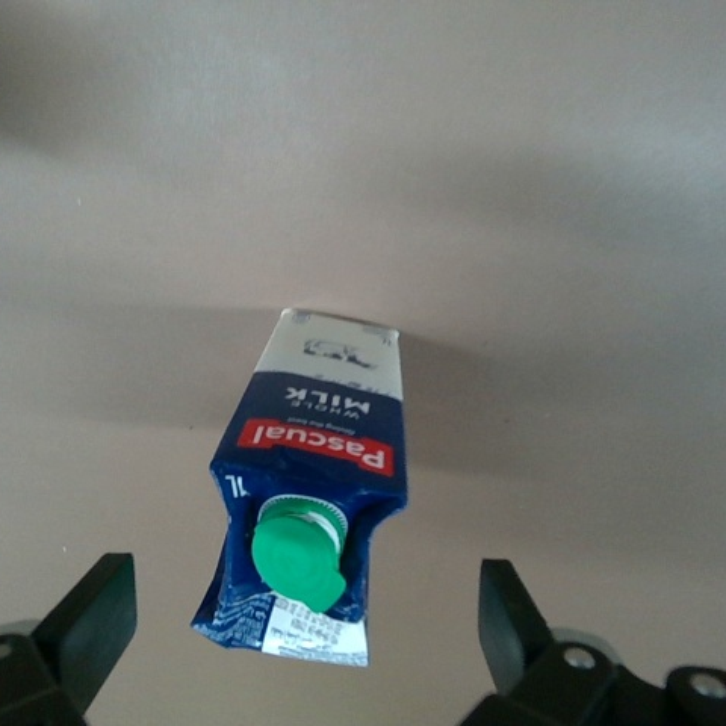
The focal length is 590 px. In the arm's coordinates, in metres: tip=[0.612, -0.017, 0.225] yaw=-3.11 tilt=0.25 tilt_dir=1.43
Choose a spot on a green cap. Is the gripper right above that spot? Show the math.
Green cap: pixel (301, 530)
Where the gripper would land: (316, 534)
Gap right in the picture ≈ -0.004 m
Gap up in the picture ≈ 0.002 m
Picture right, in the arm's axes = (cos(yaw), sin(yaw)) = (cos(-3.11), sin(-3.11)) = (-1.000, -0.032)
Picture up, in the arm's axes = (-sin(yaw), cos(yaw)) = (0.032, -1.000)
Move = gap right × picture right + gap up × picture up = -0.004 × (-1.000, -0.032) + 0.002 × (0.032, -1.000) = (0.004, -0.002) m
Goal = tip + move = (0.612, -0.017) + (0.004, -0.002) = (0.616, -0.019) m
Length of the move = √(0.004² + (-0.002)²) = 0.004 m
Lined up (within 0.02 m)? 0.004 < 0.02, so yes
